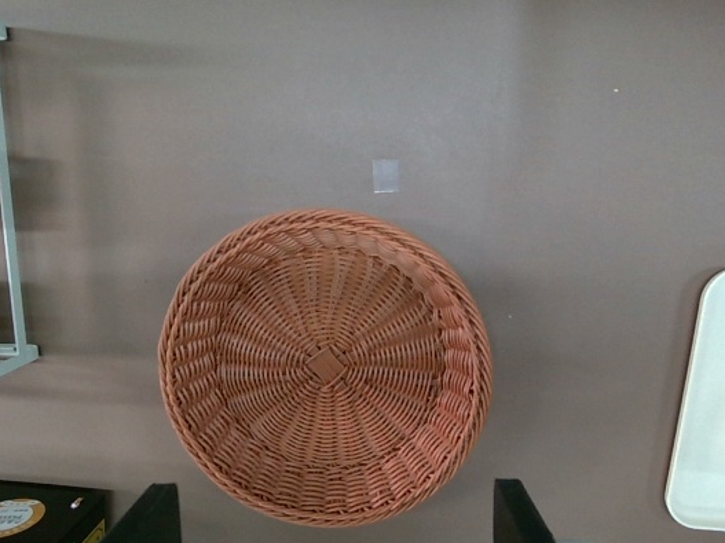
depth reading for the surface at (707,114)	47 cm.
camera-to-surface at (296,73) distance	49 cm.
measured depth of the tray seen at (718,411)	50 cm.
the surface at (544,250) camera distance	49 cm.
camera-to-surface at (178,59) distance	49 cm.
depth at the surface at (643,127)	47 cm.
